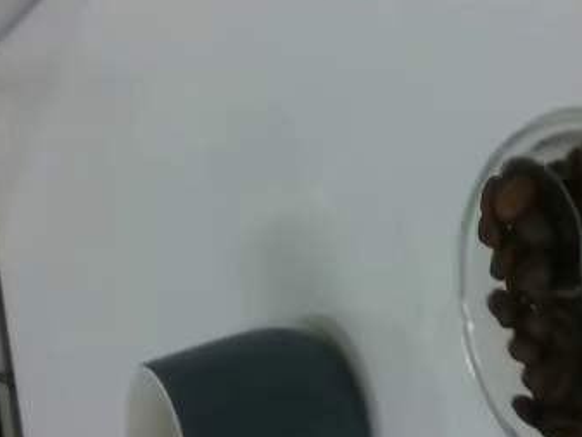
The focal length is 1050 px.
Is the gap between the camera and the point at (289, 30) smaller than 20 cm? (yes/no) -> no
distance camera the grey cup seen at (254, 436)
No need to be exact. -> 42 cm
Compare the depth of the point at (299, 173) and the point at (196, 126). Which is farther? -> the point at (196, 126)
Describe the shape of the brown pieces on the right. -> Small and rounded
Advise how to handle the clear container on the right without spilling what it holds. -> Grip it gently by the rim and keep it level as you move it.
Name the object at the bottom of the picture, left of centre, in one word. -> Cup
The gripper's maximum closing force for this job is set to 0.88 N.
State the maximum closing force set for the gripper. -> The maximum closing force is set to 0.88 N.
